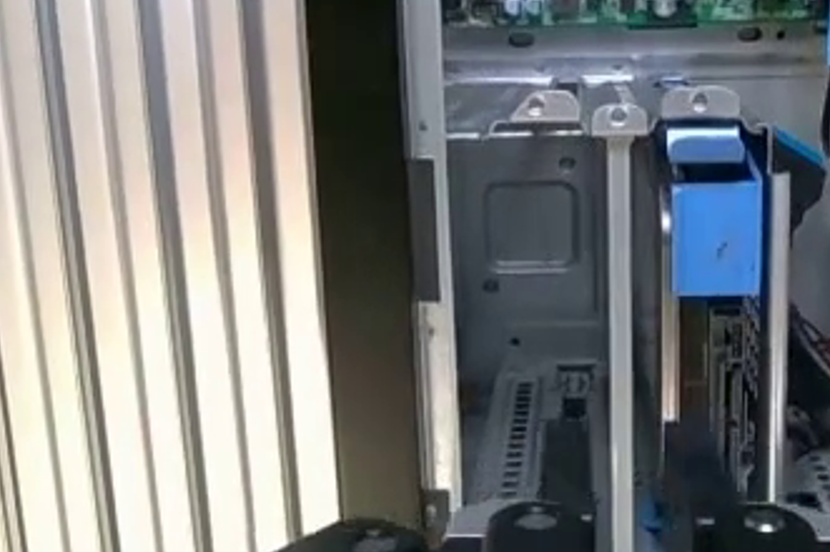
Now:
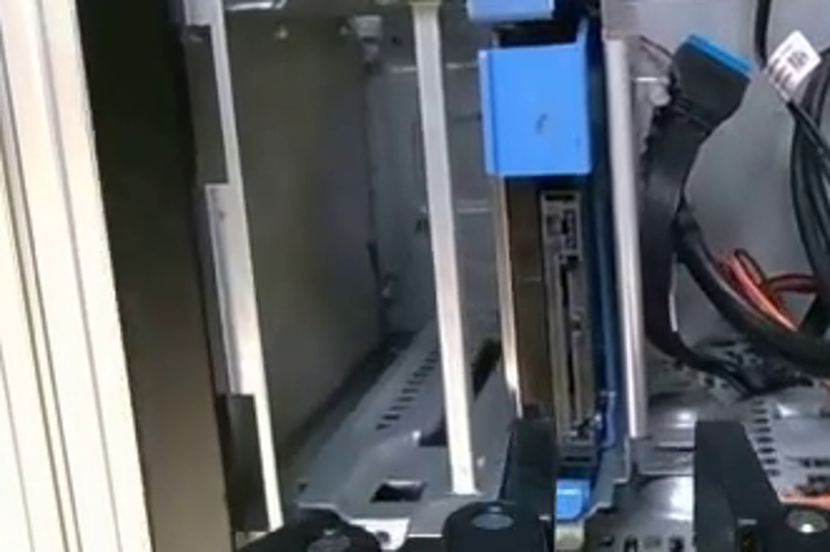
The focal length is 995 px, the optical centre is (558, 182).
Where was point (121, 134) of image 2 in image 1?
[348, 257]
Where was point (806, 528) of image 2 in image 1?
on the gripper
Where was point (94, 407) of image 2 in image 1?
[147, 452]
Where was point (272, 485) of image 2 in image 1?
out of view
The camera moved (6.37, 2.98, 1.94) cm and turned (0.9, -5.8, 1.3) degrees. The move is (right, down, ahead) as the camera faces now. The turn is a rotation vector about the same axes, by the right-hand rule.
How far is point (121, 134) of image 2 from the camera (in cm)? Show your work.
Same point in image 1: (348, 257)
Lens distortion: small
Corrected for the turn = (348, 257) rotated by (-0.9, 5.8, -1.3) degrees = (453, 275)
Shift in x = 453 − 121 = 332 px
Pixels from centre = 453 − 558 = -105 px
Depth = (focal length × move right − pixels from centre × move ahead) ÷ shift = (995 × 6.37 − (-105) × 1.94) ÷ 332 = (6338.15 − (-203.7)) ÷ 332 = 6541.85 ÷ 332 = 19.7 cm
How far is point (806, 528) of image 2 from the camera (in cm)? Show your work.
Same point in image 1: it moves with the camera, so can't triangulate
Depth by eye ≈ 11.7 cm
